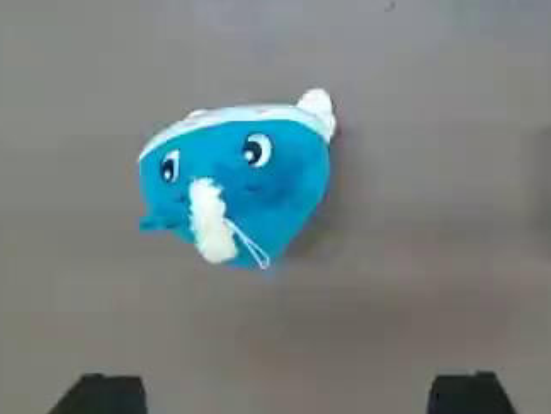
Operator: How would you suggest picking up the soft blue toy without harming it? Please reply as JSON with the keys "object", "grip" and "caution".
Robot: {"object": "soft blue toy", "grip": "close gently around the main body", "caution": "avoid pulling on the thin white loop"}
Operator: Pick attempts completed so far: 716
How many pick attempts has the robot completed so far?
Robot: The robot has completed 716 pick attempts so far.
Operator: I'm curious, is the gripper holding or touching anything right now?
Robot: No, the gripper isn't holding or touching anything.
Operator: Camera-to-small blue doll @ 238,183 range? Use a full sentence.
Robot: The camera sees the small blue doll @ 238,183 at a depth of 43.6 cm.
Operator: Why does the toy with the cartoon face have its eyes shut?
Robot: Its eyes aren't shut; both cartoon eyes are wide open.
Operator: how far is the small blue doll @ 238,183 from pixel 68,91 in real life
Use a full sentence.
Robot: Between pixel 68,91 and the small blue doll @ 238,183, the distance is 27.0 cm.
